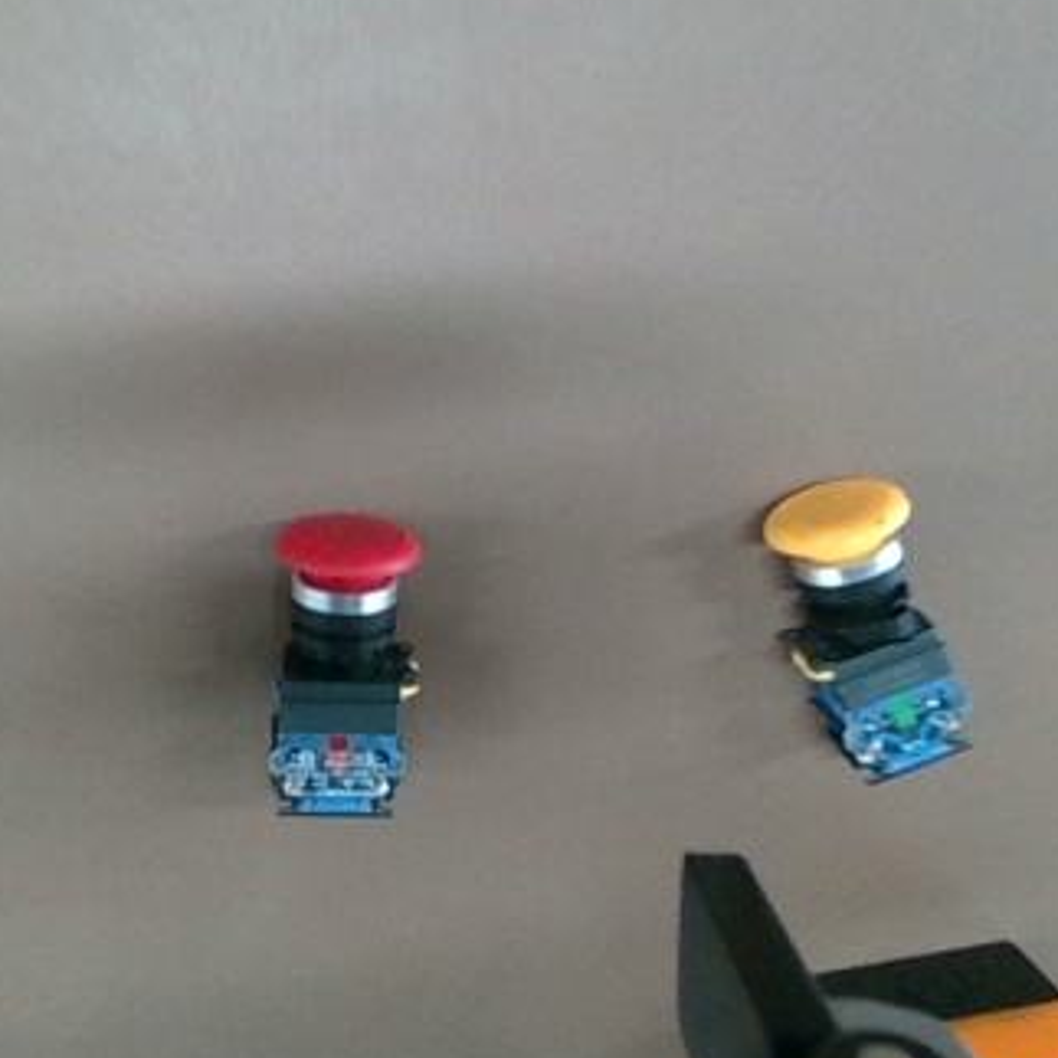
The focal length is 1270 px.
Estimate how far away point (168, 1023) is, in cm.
38.5
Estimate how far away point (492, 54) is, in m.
0.340
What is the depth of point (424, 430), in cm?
35.8
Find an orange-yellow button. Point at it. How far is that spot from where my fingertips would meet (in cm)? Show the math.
Where the fingertips would meet: pixel (320, 886), depth: about 16.4 cm
Orange-yellow button: pixel (843, 519), depth: about 34.6 cm
Ahead = object depth - fingertip depth = 34.6 - 16.4 = 18.2 cm
Right of the fingertips: about 13.1 cm
Down from the fingertips: about -3.4 cm
Total distance = sqrt(ahead^2 + right^2 + down^2) = sqrt(18.2^2 + 13.1^2 + (-3.4)^2) = 22.7 cm
